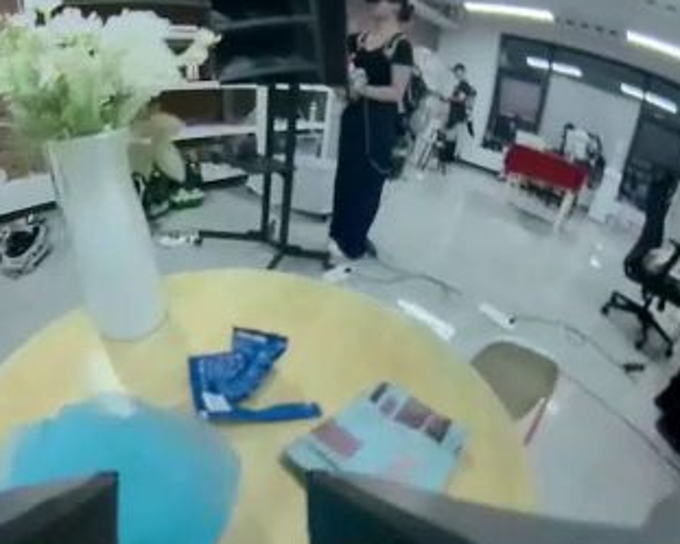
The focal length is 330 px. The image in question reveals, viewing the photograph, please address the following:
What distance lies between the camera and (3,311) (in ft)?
3.610

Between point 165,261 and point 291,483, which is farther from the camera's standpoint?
point 165,261

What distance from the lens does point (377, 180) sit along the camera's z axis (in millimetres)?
1961

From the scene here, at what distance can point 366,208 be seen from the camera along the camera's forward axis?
2039 millimetres

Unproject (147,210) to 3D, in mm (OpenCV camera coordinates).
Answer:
(-1390, -503, 2168)

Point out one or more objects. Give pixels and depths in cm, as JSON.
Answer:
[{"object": "ball", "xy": [127, 479], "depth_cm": 14.1}]

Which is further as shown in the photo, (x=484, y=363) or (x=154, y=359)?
(x=484, y=363)

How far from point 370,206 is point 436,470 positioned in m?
1.853

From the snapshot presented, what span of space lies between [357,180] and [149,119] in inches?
69.17

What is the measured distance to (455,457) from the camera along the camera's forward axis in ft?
0.952

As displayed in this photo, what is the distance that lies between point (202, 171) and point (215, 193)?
1.026ft

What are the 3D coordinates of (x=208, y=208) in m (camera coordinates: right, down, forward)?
(-1.066, -0.562, 2.625)

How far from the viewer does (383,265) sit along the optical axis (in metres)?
2.234

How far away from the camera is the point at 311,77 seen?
122.5 centimetres

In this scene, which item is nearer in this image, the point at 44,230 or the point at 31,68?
the point at 31,68

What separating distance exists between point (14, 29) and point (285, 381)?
0.396m

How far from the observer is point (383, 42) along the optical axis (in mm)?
1656

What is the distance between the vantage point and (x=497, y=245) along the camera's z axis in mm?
3020
